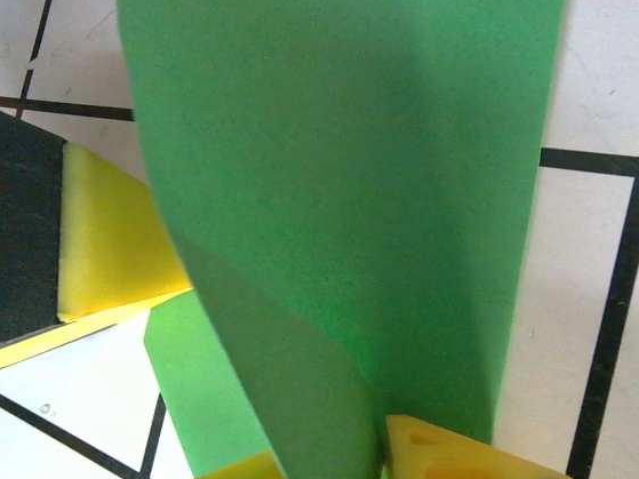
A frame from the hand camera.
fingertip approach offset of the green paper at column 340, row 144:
4.2cm.
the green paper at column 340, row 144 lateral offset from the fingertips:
0.8cm left.
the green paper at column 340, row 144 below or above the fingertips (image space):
Above.
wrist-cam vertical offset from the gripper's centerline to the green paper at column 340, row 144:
5.2cm up.
